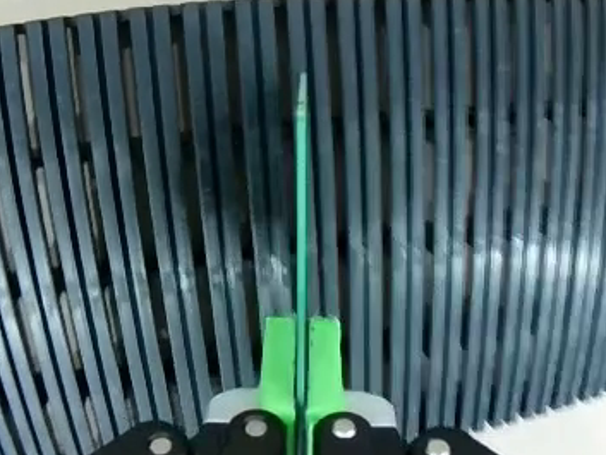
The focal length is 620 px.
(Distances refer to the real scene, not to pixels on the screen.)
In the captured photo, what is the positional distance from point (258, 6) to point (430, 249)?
10.3cm

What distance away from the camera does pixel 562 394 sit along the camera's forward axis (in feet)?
0.822

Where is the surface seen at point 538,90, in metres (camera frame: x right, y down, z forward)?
(0.083, -0.047, 0.201)

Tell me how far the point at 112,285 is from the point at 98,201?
2.9 centimetres

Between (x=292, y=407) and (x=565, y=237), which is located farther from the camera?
(x=565, y=237)

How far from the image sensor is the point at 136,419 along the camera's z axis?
0.707ft

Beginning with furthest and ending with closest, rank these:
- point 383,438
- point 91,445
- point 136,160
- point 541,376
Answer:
point 541,376 > point 91,445 > point 136,160 > point 383,438

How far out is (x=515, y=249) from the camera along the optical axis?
0.221 meters

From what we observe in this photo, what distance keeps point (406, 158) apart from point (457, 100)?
0.026 metres

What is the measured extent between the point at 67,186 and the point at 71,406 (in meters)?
0.081

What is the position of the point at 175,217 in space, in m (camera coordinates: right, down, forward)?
(-0.040, -0.003, 0.191)

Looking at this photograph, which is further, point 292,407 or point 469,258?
point 469,258

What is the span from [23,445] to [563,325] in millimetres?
223

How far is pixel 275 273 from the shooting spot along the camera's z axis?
0.205m

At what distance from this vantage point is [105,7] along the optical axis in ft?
0.612

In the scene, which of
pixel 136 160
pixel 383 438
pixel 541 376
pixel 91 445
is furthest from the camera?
pixel 541 376

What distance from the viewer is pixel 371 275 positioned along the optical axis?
21.3cm

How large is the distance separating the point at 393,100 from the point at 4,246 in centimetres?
13.6

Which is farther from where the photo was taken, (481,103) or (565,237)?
(565,237)

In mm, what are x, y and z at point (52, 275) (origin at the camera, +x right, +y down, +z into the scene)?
(-82, 17, 190)

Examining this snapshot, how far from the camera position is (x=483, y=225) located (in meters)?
0.214

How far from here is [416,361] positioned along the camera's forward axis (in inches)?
8.97

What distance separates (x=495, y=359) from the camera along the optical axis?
9.43 inches
